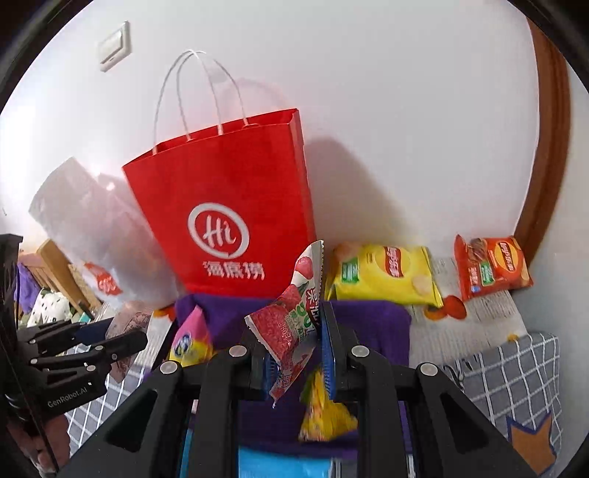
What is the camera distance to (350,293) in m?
0.320

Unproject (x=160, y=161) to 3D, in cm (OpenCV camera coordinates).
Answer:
(-15.6, -10.0, 20.8)

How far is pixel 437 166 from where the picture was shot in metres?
0.297

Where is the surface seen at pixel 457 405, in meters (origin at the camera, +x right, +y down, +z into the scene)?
(0.047, 0.047, 0.043)

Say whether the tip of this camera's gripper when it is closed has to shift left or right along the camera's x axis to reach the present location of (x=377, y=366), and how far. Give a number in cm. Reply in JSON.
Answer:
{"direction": "right", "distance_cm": 2.5}

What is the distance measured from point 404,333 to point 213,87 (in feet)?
1.442

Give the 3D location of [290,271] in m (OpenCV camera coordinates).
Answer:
(-0.010, 0.028, 0.293)

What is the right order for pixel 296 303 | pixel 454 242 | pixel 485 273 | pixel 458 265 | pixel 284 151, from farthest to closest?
1. pixel 454 242
2. pixel 458 265
3. pixel 485 273
4. pixel 284 151
5. pixel 296 303

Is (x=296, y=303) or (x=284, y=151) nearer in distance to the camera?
(x=296, y=303)

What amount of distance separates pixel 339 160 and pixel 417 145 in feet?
0.413

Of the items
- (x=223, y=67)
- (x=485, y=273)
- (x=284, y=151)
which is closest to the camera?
(x=284, y=151)

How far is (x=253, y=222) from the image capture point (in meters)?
0.250

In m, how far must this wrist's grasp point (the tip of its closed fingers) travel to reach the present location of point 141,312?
0.137

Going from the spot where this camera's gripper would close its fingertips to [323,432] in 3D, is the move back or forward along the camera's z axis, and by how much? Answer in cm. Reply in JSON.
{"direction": "forward", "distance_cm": 3.1}

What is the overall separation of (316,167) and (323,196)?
0.163ft

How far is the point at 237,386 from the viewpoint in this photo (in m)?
0.062

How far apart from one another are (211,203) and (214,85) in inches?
7.55

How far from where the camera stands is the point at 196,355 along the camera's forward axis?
9.19 inches

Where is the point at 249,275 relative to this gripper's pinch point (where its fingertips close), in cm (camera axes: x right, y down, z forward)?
(-7.0, -0.1, 18.2)

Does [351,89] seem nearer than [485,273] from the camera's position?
Yes

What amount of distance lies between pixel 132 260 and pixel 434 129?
0.518m

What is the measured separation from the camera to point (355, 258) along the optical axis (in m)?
0.352

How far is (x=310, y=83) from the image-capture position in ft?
0.813

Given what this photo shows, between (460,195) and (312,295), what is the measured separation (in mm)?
367

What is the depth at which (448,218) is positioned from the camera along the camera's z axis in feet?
1.147

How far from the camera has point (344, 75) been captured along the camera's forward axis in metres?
0.235
